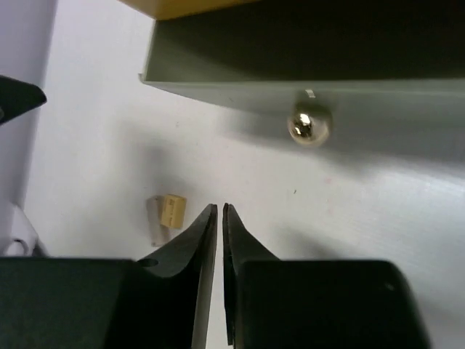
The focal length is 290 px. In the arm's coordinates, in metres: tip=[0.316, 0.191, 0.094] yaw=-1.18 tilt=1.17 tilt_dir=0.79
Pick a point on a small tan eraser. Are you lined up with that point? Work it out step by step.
Small tan eraser: pixel (173, 211)
Going straight down, the gripper lands at: (300, 212)
Error right in the image ~ -0.135 m
Error up in the image ~ 0.001 m
Image right, in the arm's axes = (cos(yaw), sin(yaw)) = (cos(-1.18), sin(-1.18)) = (0.381, -0.925)
Image up, in the arm's axes = (-sin(yaw), cos(yaw)) = (0.925, 0.381)
Move = error right * image right + error up * image up = -0.135 * (0.381, -0.925) + 0.001 * (0.925, 0.381) = (-0.051, 0.125) m
Goal = tip + move = (0.316, 0.191) + (-0.051, 0.125) = (0.265, 0.316) m
Length of the move = sqrt((-0.051)**2 + 0.125**2) = 0.135 m
Lined up (within 0.02 m)? 0.135 >= 0.02, so no
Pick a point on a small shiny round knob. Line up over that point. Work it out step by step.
Small shiny round knob: pixel (310, 121)
Going straight down, the gripper lands at: (300, 212)
Error right in the image ~ 0.041 m
Error up in the image ~ 0.045 m
Image right, in the arm's axes = (cos(yaw), sin(yaw)) = (cos(-1.18), sin(-1.18)) = (0.381, -0.925)
Image up, in the arm's axes = (-sin(yaw), cos(yaw)) = (0.925, 0.381)
Move = error right * image right + error up * image up = 0.041 * (0.381, -0.925) + 0.045 * (0.925, 0.381) = (0.057, -0.021) m
Goal = tip + move = (0.316, 0.191) + (0.057, -0.021) = (0.373, 0.170) m
Length of the move = sqrt(0.057**2 + (-0.021)**2) = 0.061 m
Lined up before the move (within 0.02 m)? 0.061 >= 0.02, so no
